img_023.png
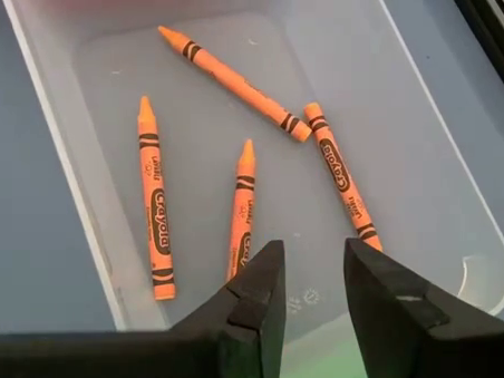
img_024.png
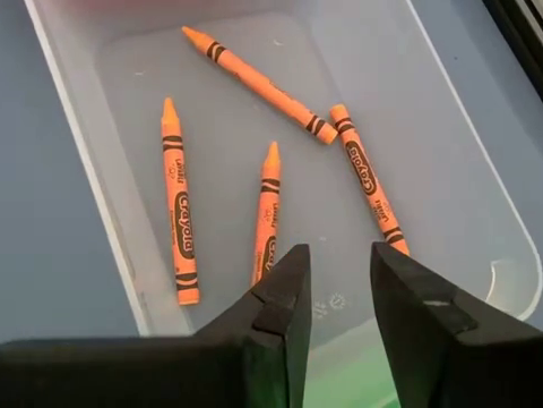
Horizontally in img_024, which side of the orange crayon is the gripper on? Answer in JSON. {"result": "right"}
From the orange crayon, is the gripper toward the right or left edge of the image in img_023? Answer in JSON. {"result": "right"}
